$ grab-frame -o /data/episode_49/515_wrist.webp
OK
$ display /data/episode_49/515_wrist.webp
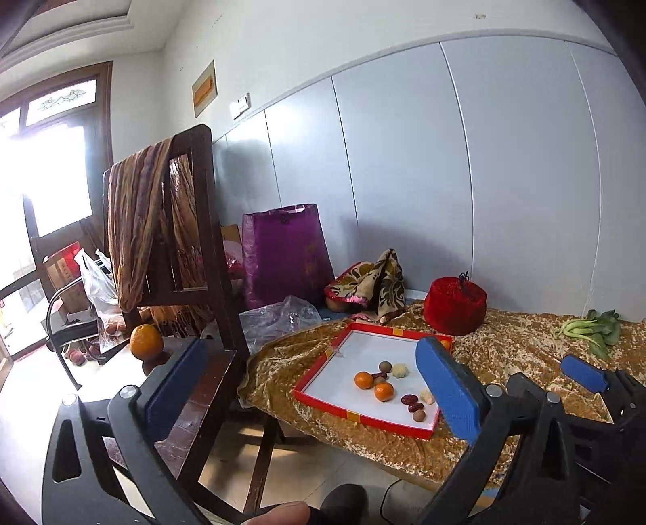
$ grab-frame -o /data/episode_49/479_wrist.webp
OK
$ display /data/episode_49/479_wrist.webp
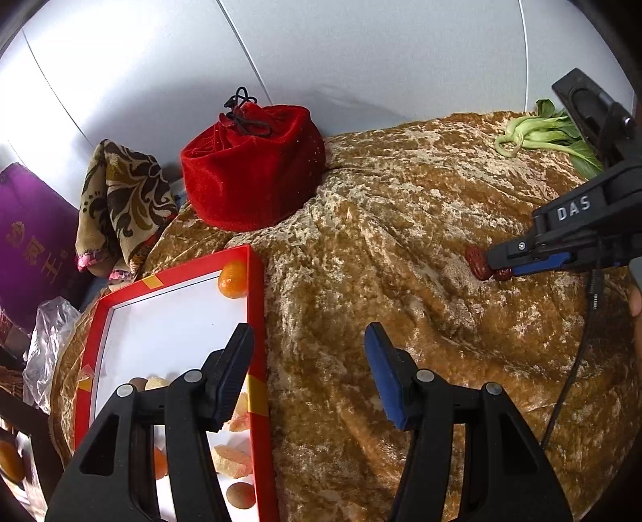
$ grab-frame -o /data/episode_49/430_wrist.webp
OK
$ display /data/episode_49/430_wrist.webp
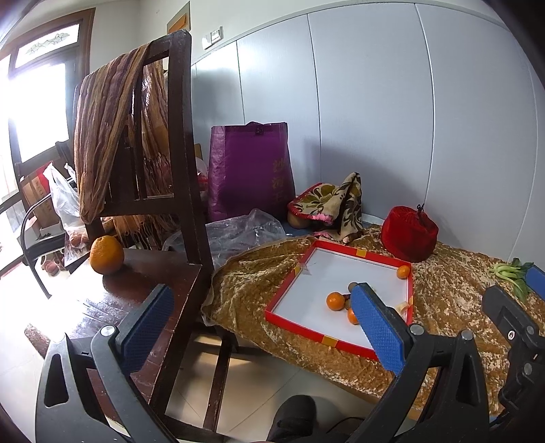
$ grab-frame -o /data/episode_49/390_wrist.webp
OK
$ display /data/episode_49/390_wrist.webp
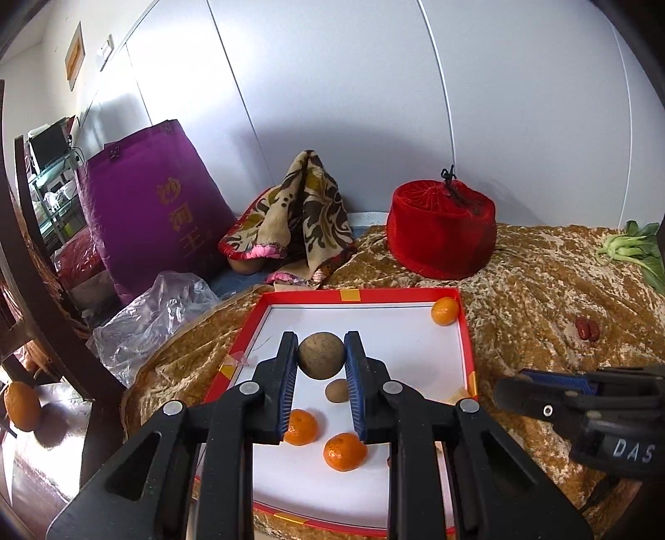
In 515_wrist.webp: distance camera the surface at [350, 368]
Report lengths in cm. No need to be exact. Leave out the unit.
49
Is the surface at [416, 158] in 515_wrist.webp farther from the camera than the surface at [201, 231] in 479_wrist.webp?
yep
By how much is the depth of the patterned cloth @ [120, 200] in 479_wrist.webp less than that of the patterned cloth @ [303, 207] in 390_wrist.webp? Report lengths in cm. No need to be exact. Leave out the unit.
11
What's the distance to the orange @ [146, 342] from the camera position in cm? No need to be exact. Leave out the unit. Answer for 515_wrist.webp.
44
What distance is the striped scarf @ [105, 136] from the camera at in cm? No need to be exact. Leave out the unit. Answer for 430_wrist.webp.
33
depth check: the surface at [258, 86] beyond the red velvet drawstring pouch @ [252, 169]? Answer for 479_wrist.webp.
yep
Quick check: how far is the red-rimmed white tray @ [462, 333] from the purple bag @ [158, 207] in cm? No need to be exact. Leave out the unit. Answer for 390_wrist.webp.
44
